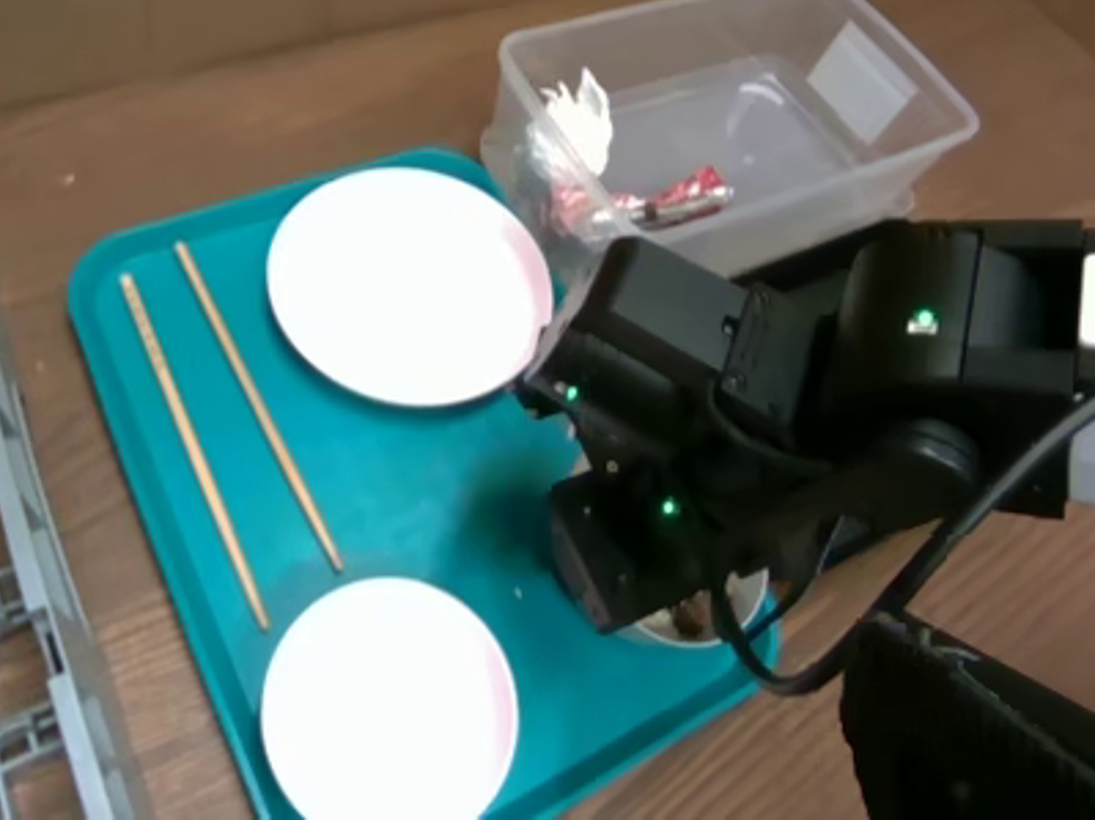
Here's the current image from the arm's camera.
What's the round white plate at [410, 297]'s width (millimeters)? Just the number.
185
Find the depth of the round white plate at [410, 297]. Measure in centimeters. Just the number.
58.9
